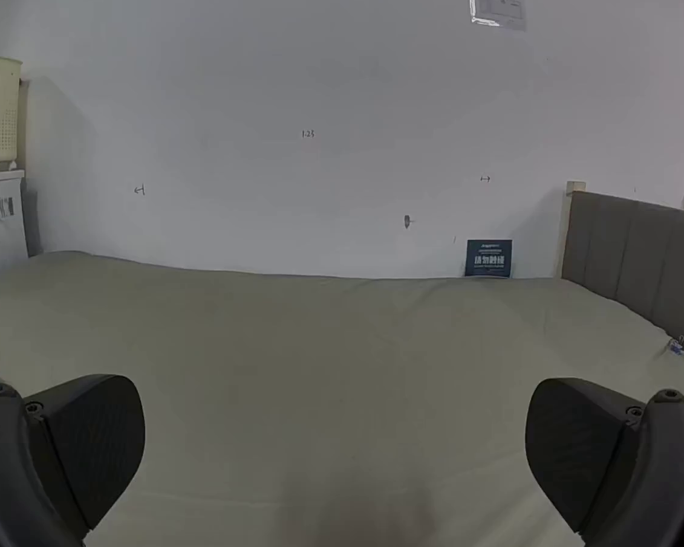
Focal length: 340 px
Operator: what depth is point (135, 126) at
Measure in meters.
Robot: 1.026 m
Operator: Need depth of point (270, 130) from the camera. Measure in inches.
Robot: 40.7 in
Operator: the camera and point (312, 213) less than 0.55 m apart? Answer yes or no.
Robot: no
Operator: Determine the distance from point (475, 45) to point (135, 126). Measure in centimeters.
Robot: 125.6 cm
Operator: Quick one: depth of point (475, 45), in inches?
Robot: 36.5 in
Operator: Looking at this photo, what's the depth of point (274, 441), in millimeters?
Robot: 438 mm
